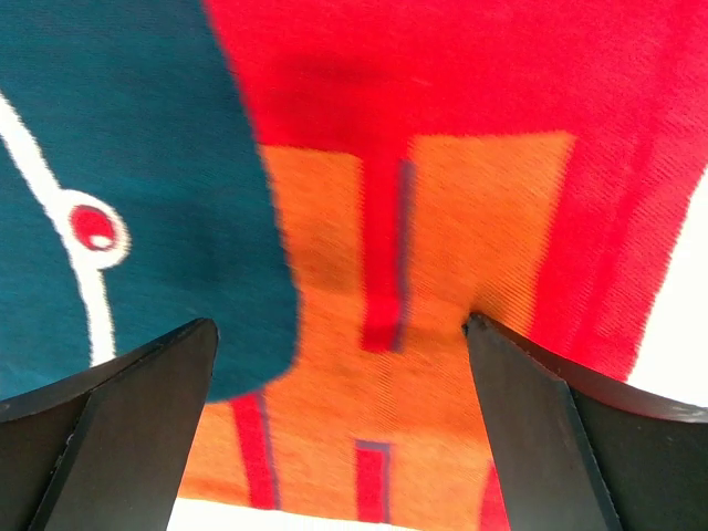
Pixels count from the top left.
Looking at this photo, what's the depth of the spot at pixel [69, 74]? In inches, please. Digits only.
5.2
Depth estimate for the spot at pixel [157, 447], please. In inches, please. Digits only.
4.2
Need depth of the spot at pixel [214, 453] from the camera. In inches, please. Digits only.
8.1
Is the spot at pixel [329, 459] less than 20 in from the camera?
Yes
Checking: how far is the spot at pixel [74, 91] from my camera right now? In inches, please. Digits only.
5.2
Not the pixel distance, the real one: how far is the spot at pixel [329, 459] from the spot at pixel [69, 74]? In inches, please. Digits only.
6.9
